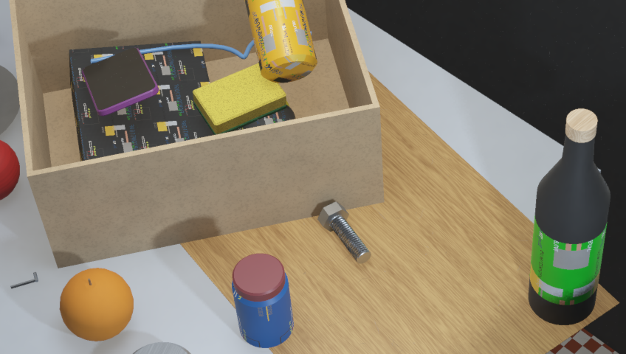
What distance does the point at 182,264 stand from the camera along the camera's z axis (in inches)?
67.32

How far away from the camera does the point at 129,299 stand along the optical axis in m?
1.619

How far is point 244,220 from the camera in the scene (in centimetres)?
172.1

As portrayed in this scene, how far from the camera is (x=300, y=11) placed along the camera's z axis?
67.29 inches

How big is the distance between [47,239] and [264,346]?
320 mm

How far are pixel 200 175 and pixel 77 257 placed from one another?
189 millimetres

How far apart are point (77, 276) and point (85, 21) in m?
0.374

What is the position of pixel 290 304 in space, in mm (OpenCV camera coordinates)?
(-25, 142, 1600)

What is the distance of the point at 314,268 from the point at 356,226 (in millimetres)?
78

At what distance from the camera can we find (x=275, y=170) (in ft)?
5.465

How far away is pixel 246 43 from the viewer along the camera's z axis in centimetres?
191.2

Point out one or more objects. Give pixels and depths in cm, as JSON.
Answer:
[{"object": "jar", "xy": [262, 300], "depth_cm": 155.2}, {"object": "bolt", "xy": [344, 231], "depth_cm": 169.6}]

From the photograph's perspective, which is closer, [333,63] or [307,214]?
[307,214]

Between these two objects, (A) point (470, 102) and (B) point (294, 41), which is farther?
(A) point (470, 102)

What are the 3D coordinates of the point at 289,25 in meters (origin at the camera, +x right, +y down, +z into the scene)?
(-0.027, -0.178, 1.689)

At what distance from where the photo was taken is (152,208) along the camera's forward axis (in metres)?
1.671

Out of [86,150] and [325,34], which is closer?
[86,150]

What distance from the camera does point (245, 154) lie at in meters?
1.634
